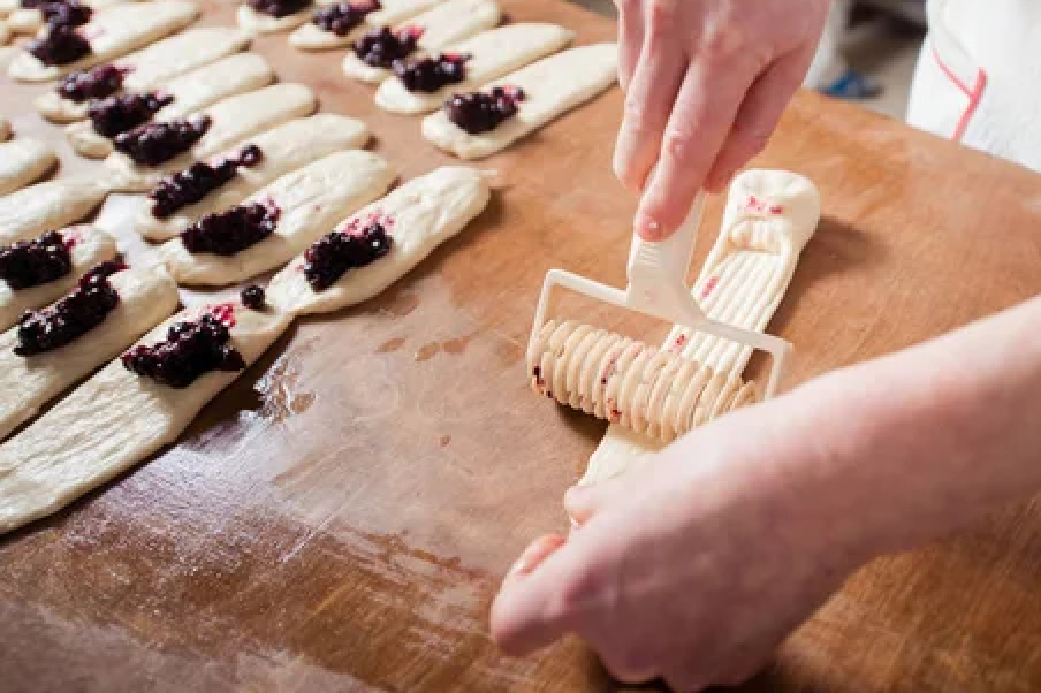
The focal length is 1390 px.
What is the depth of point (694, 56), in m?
0.543
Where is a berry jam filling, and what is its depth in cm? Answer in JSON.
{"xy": [185, 353], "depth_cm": 61.2}
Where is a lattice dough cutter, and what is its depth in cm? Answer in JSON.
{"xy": [666, 295], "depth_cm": 56.0}
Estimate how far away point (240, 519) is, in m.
0.563
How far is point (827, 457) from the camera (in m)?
0.422
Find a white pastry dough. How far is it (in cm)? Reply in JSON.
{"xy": [261, 173], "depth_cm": 75.8}
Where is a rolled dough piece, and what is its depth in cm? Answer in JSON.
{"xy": [728, 300], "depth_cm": 65.3}
